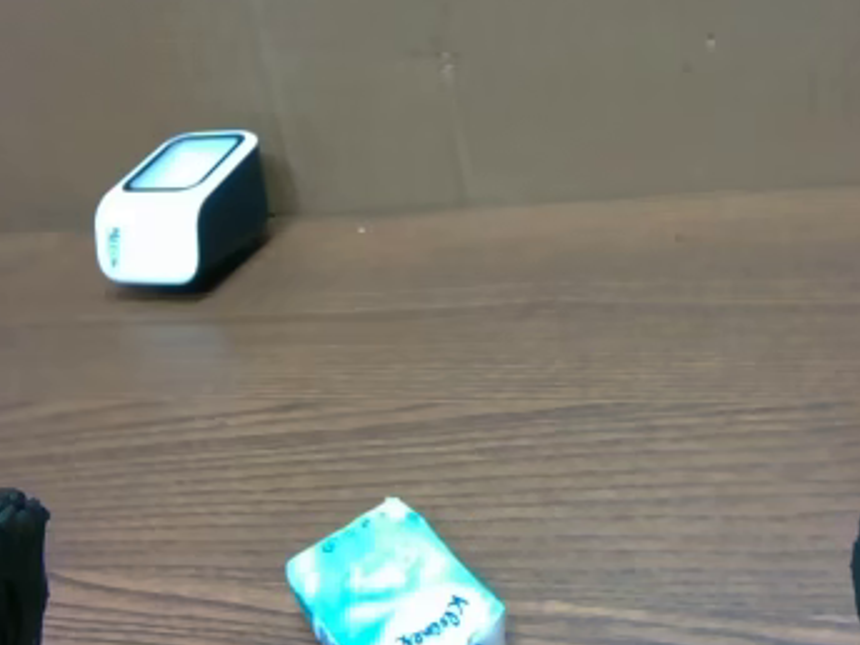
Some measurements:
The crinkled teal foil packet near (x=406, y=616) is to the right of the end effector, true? no
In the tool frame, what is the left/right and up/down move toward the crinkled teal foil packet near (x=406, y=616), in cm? 2 left and 16 down
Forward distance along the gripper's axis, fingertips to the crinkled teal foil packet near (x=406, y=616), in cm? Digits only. 12
